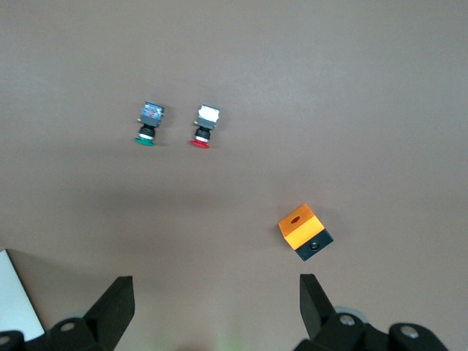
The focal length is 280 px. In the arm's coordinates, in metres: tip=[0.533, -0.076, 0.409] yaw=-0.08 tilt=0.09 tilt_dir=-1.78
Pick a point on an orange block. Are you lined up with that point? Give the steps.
Orange block: at (301, 226)
Where the gripper would land: (230, 163)
Offset right in the image ≈ 0.132 m
Offset up in the image ≈ -0.109 m
Image right, in the arm's axes = (cos(yaw), sin(yaw)) = (cos(-0.08), sin(-0.08)) = (0.997, -0.080)
Image up, in the arm's axes = (-sin(yaw), cos(yaw)) = (0.080, 0.997)
Move = offset right × image right + offset up × image up = 0.132 × (0.997, -0.080) + (-0.109) × (0.080, 0.997) = (0.123, -0.119) m
Goal = tip + move = (0.533, -0.076) + (0.123, -0.119) = (0.656, -0.195) m
Distance to move = √(0.123² + (-0.119)²) = 0.171 m
Lined up (within 0.02 m)? 0.171 ≥ 0.02, so no
